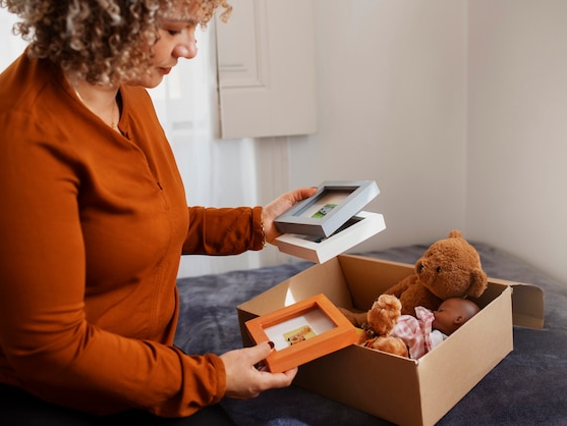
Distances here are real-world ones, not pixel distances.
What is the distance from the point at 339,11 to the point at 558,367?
112cm

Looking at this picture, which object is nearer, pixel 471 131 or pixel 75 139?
pixel 75 139

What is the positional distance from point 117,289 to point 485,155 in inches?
51.6

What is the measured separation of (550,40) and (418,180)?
0.58 meters

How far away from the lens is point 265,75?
1.66 metres

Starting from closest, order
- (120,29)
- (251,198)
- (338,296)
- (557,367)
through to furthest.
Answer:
(120,29), (557,367), (338,296), (251,198)

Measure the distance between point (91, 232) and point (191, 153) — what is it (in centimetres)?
92

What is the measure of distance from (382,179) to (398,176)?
6cm

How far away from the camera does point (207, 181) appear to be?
170 centimetres

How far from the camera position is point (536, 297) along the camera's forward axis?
4.01 ft

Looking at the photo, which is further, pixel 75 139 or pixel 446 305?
pixel 446 305

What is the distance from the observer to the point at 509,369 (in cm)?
109

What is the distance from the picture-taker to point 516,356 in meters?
1.14

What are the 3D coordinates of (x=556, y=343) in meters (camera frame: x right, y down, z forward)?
(0.53, 0.25, 1.17)

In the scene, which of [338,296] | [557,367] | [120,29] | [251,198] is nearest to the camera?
[120,29]

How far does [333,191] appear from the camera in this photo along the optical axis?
118 centimetres

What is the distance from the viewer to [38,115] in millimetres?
710

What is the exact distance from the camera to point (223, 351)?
4.00 ft

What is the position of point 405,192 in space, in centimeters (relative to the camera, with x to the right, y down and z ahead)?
(39, -7, 191)

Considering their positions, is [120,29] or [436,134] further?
[436,134]

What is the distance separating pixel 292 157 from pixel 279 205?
628mm

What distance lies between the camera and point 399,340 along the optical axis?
1013 mm

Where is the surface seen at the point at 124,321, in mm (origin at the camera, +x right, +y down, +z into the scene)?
(-228, 156, 858)
